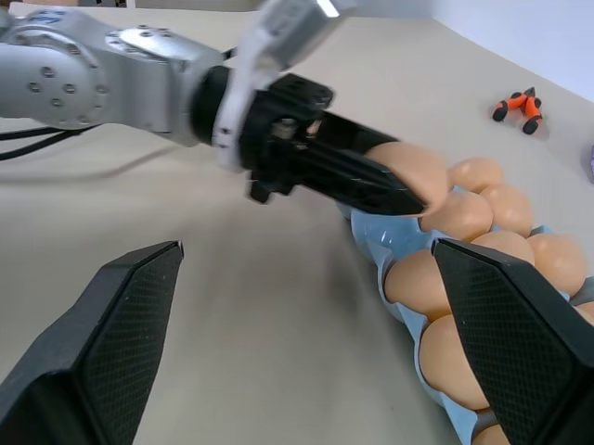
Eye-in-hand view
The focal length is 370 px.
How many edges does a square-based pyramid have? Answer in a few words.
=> Eight edges
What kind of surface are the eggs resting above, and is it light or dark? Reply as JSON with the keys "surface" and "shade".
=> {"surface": "tabletop", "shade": "light"}
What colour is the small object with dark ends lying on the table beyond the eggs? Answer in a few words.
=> Orange and black
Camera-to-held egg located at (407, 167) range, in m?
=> 0.199 metres
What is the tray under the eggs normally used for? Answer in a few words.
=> Holding and protecting eggs
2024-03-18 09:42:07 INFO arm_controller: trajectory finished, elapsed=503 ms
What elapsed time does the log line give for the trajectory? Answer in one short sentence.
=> The elapsed time was 503 ms.
